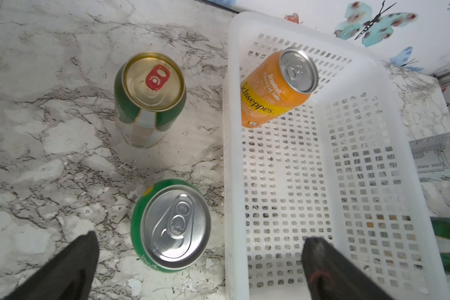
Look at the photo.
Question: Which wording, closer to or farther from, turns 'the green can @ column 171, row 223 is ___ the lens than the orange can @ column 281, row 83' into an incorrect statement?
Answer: Farther from.

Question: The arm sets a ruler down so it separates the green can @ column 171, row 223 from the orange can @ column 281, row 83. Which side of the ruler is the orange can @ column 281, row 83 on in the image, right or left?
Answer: Right.

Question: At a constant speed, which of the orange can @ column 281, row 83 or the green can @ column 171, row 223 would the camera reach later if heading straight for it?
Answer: The orange can.

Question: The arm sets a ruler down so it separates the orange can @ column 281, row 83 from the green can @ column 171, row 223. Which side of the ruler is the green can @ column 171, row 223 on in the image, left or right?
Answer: Left.

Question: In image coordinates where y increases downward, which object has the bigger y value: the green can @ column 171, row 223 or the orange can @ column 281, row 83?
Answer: The green can.

